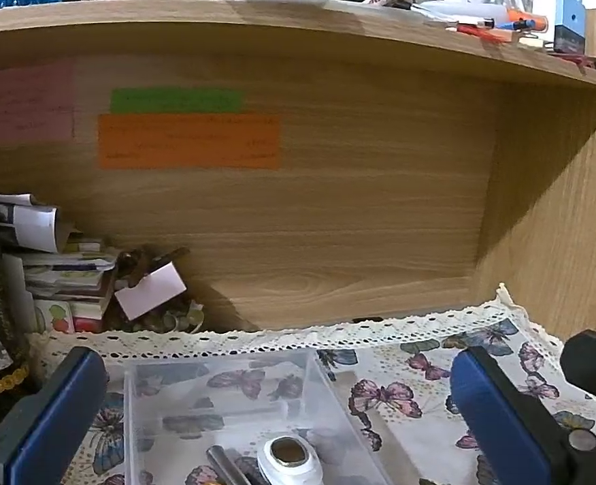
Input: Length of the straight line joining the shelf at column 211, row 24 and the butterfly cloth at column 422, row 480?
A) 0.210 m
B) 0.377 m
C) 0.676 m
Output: B
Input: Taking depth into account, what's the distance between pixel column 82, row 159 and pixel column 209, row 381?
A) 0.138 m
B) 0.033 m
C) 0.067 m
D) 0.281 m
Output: D
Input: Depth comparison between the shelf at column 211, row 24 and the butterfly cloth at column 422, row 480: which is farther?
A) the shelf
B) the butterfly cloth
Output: B
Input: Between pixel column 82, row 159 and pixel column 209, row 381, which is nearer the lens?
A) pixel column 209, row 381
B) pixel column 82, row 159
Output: A
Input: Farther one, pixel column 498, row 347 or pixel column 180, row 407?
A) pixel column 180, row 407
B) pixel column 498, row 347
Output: B
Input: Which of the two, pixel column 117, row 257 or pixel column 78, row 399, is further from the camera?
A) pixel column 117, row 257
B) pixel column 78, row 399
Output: A
